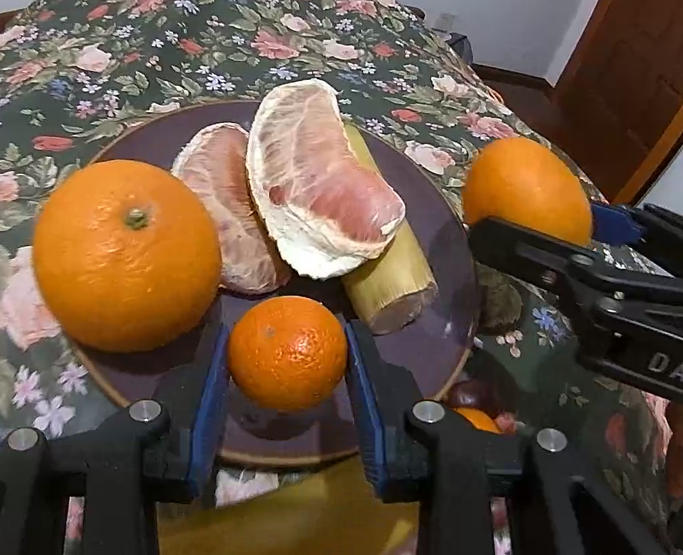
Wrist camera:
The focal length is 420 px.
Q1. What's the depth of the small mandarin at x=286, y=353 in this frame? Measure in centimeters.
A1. About 10.4 cm.

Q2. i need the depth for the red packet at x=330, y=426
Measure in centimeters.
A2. This image doesn't seem to have a red packet in it.

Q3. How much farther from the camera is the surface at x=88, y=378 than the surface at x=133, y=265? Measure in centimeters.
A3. About 2.3 cm.

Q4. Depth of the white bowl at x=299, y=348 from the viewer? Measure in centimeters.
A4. There isn't a white bowl in this view.

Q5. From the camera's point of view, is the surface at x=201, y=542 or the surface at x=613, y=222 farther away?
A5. The surface at x=613, y=222.

